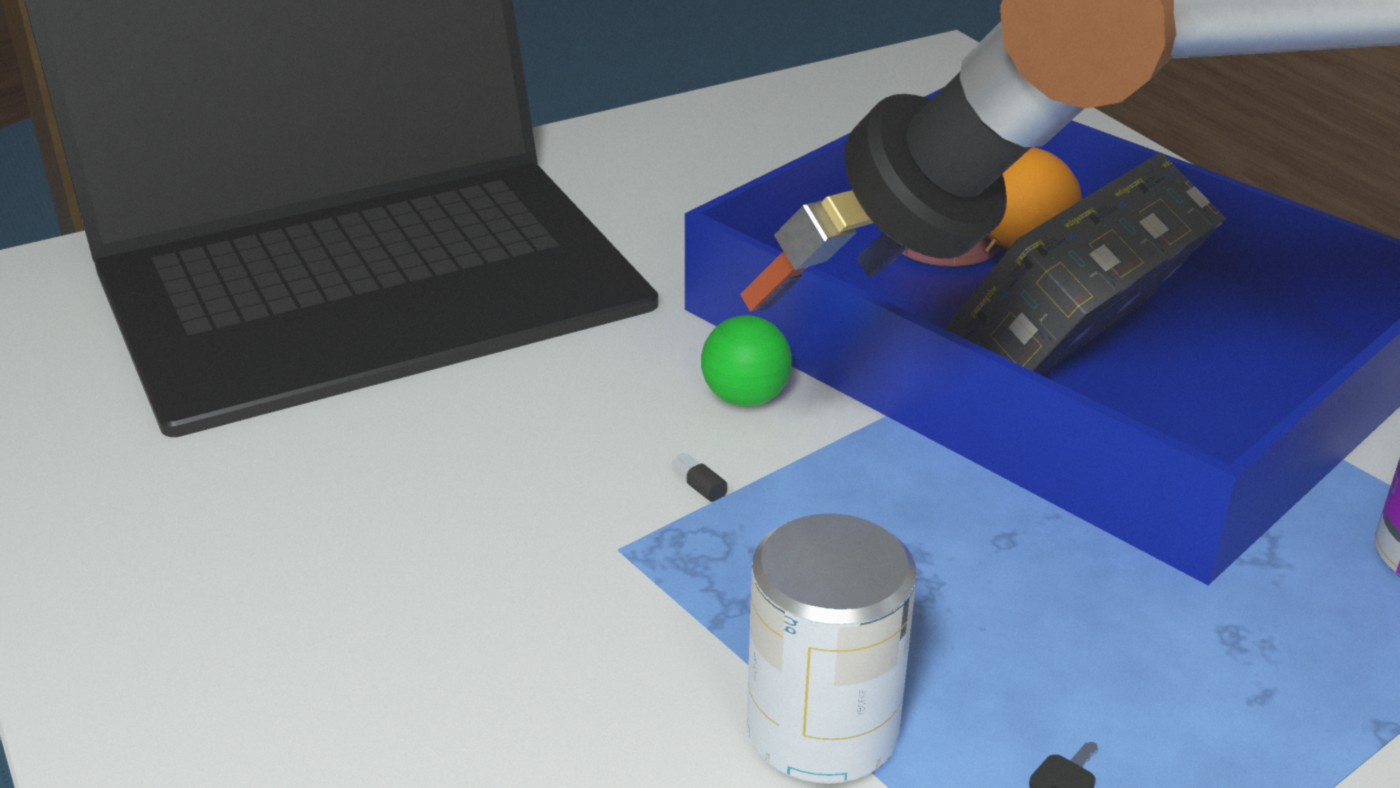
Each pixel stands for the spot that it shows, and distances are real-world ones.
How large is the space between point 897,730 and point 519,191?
0.597 m

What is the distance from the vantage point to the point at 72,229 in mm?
2286

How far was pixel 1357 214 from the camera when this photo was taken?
4.352 ft

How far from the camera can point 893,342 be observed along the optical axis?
0.973 meters

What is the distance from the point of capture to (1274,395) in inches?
40.18

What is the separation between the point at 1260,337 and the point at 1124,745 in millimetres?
397

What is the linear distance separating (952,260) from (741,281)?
0.176 m

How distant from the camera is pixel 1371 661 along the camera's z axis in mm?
831

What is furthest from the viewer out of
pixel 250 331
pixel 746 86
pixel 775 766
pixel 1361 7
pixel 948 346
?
pixel 746 86

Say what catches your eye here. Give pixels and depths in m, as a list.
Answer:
- ball (746, 361): 0.977 m
- plug (700, 477): 0.936 m

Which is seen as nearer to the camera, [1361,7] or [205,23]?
[1361,7]

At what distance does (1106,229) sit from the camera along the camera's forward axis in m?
0.989

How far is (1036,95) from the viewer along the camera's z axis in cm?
68.4

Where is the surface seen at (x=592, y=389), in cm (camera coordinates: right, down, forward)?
(-6.9, -0.3, 102.9)

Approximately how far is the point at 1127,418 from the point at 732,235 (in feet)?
0.950

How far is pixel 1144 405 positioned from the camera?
3.316 feet

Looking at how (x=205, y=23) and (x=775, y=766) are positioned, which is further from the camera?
(x=205, y=23)

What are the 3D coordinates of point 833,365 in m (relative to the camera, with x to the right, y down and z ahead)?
(0.084, -0.018, 1.020)
